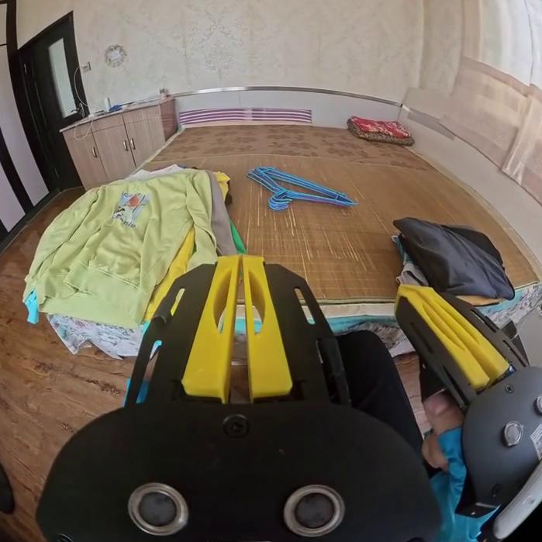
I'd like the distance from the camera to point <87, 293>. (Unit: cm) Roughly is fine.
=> The camera is 41 cm from point <87, 293>.
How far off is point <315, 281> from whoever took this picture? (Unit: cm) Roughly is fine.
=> Maybe 53 cm.
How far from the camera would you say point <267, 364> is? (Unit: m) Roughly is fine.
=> About 0.07 m.
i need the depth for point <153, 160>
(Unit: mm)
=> It's about 1112 mm away.
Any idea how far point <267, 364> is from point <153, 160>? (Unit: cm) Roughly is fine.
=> About 145 cm apart.
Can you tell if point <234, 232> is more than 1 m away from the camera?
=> Nope
